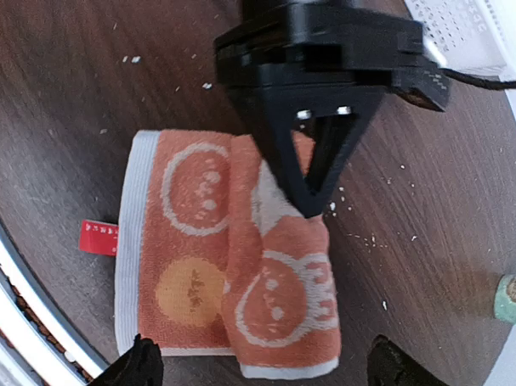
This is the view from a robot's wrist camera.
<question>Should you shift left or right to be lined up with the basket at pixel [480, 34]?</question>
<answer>Right</answer>
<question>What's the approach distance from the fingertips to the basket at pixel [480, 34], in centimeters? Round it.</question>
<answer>Approx. 18 centimeters</answer>
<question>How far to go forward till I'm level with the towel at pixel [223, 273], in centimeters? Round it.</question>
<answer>Approx. 6 centimeters</answer>
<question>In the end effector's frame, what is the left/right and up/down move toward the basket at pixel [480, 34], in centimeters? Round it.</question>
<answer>Right 22 centimeters, up 16 centimeters</answer>
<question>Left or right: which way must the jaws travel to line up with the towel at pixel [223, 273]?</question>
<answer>Left</answer>
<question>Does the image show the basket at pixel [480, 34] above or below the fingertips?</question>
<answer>Above</answer>
